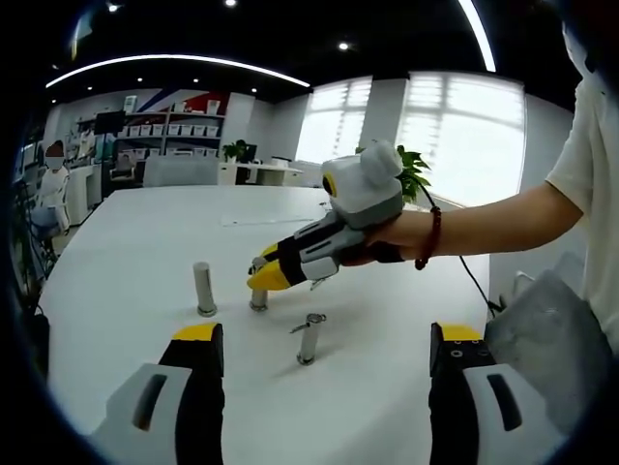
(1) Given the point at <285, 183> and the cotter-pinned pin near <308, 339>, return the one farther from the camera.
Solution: The point at <285, 183>
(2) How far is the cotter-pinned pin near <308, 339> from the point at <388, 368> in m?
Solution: 0.10 m
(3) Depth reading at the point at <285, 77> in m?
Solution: 3.17 m
